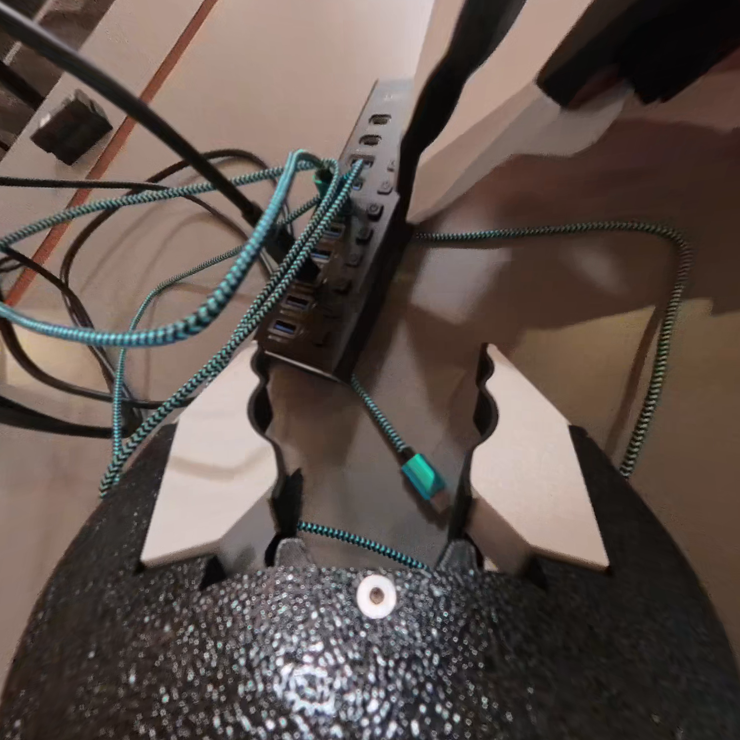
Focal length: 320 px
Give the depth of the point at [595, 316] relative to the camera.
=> 14.1 centimeters
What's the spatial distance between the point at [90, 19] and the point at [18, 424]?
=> 343.2 centimeters
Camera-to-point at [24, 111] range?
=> 207.4 centimeters
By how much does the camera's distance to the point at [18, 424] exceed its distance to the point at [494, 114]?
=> 9.4 centimeters
